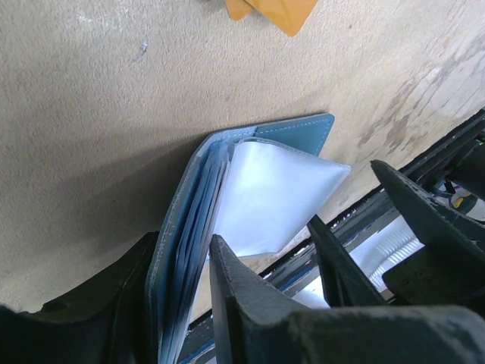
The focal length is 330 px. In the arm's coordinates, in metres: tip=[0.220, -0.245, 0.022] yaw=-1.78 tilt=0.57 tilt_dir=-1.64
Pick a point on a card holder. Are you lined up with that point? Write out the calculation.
Card holder: at (296, 133)
Spot straight below the gripper: (167, 215)
Gap right in the picture ~ 0.072 m
Gap up in the picture ~ 0.025 m
Picture right, in the arm's axes = (cos(yaw), sin(yaw)) = (cos(-1.78), sin(-1.78)) = (-0.208, -0.978)
Picture up, in the arm's axes = (-sin(yaw), cos(yaw)) = (0.978, -0.208)
Move = gap right * picture right + gap up * picture up = 0.072 * (-0.208, -0.978) + 0.025 * (0.978, -0.208) = (0.009, -0.076) m
Target = tip + move = (0.220, -0.245) + (0.009, -0.076) = (0.229, -0.321) m
Distance to move = sqrt(0.009**2 + (-0.076)**2) = 0.077 m
Lined up (within 0.02 m)? 0.077 >= 0.02, so no
